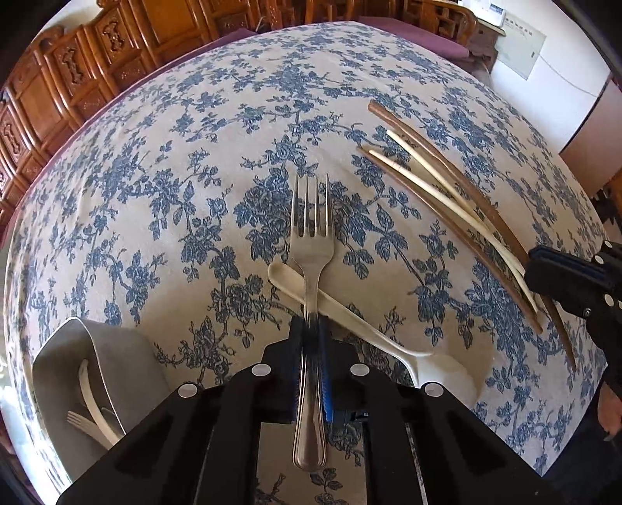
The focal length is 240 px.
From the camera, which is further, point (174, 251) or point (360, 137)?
point (360, 137)

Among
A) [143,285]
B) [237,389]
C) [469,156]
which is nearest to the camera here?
[237,389]

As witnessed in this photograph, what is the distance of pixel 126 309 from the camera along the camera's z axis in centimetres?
13.8

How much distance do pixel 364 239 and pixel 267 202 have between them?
0.07 metres

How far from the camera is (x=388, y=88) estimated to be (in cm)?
21.0

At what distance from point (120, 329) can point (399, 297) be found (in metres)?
0.17

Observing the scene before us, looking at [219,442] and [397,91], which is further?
[397,91]

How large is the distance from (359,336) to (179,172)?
0.636 feet

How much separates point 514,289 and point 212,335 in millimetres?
210

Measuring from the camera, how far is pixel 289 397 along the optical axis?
0.07m

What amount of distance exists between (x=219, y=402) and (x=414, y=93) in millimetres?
323

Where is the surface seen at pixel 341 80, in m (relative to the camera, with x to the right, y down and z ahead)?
(0.037, -0.214, 0.217)

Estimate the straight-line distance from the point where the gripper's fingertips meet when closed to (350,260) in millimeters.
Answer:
46

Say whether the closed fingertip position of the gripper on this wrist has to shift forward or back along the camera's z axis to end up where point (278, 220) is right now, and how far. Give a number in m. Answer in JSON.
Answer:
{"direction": "forward", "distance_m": 0.023}

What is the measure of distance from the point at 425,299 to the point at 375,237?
5.0 centimetres

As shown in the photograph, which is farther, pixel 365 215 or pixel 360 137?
pixel 360 137

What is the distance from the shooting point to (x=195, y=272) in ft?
0.47

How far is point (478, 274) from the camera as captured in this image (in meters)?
0.14

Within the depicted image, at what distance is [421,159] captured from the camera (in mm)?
164

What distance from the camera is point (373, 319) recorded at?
130 mm

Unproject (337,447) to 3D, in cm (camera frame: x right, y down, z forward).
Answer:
(1.5, 10.4, 10.6)

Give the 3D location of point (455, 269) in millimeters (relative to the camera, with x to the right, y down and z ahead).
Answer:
(95, 4, 137)

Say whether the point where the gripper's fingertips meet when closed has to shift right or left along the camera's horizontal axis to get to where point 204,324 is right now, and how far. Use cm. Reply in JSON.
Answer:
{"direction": "left", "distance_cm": 6.5}

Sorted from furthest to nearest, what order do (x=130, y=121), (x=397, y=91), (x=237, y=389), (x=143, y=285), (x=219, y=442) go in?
1. (x=130, y=121)
2. (x=397, y=91)
3. (x=143, y=285)
4. (x=237, y=389)
5. (x=219, y=442)

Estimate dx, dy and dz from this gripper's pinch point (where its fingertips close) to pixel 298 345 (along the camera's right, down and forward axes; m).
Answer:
(-0.005, -0.001, -0.035)

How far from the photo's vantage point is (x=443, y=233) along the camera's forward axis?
0.480ft

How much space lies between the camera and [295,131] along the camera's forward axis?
18.5 cm
